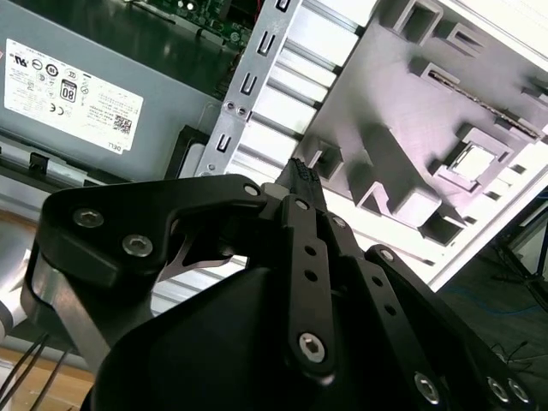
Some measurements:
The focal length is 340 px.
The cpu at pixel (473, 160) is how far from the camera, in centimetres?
36.2 cm
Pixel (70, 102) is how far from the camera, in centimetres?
20.2 cm
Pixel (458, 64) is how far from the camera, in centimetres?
32.3 cm
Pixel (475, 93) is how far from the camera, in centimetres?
33.7 cm
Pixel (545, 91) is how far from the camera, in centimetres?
31.1 cm
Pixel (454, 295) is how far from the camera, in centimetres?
166.6 cm
